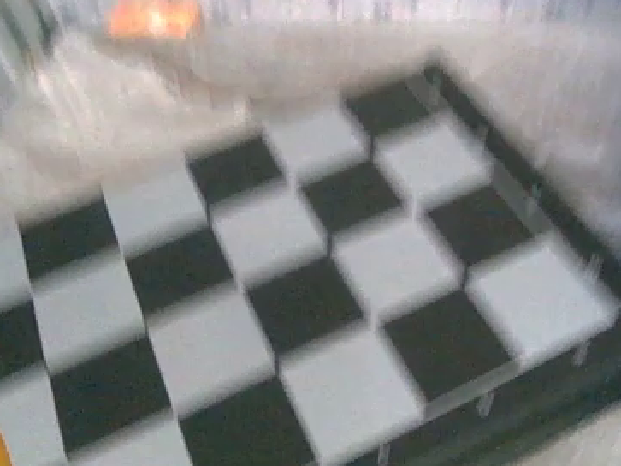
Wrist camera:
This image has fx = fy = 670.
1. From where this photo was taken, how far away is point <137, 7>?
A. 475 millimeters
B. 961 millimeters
A. 475 millimeters
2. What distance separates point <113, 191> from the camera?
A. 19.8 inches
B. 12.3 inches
B. 12.3 inches
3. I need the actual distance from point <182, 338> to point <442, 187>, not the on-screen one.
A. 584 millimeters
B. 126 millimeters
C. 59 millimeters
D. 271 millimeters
B. 126 millimeters
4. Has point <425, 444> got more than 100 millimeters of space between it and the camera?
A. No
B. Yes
B. Yes
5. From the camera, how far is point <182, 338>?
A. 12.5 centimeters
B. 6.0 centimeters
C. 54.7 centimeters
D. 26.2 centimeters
D. 26.2 centimeters
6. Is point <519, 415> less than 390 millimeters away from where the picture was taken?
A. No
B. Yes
B. Yes
